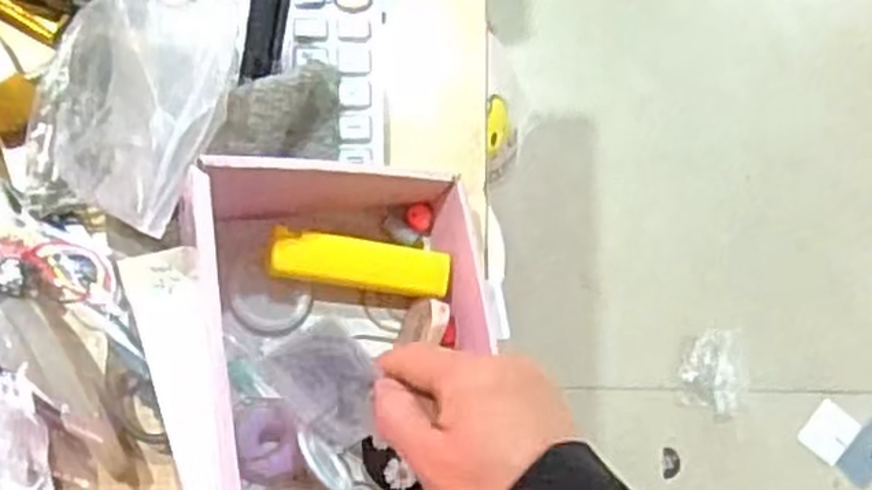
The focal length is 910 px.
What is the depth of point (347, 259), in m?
0.447
